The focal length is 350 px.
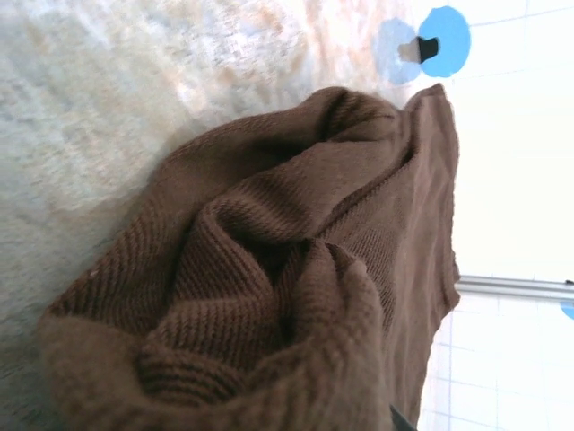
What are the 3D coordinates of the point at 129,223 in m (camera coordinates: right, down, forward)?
(-0.029, 0.001, 0.066)

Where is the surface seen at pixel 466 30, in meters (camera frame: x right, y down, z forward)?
(0.202, -0.210, 0.389)

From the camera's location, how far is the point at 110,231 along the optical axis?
63 millimetres

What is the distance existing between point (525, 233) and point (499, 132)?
10.89 inches

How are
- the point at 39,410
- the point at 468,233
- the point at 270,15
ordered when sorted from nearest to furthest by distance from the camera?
the point at 39,410, the point at 270,15, the point at 468,233

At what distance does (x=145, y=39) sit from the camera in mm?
69

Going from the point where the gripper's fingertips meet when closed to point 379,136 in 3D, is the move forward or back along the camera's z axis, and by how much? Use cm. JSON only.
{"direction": "forward", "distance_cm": 3.3}

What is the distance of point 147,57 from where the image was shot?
0.227ft

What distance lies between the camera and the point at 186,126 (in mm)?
79

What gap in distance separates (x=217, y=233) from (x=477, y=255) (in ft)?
2.707

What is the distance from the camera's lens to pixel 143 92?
6.8 cm

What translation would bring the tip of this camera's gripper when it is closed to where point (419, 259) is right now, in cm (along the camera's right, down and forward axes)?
(8.6, -0.6, 13.4)

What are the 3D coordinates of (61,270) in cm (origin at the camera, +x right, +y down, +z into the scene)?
(-3.5, 0.8, 5.5)

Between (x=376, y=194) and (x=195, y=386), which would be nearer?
(x=195, y=386)

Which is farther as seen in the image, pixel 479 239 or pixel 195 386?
pixel 479 239

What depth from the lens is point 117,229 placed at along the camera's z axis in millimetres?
64

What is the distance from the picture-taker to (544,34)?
14.66 inches

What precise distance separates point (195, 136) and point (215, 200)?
0.016m

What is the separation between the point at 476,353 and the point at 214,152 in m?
0.892

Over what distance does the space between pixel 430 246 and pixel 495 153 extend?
371mm

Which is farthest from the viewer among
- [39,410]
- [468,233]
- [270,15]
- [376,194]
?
[468,233]

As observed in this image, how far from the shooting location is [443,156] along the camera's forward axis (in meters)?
0.269

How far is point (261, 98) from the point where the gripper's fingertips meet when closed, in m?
0.071

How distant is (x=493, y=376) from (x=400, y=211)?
31.26 inches

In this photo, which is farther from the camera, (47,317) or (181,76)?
(181,76)

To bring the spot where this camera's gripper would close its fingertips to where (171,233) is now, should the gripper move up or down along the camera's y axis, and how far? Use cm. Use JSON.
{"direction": "up", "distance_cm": 3.0}

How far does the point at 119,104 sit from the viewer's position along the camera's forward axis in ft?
0.209
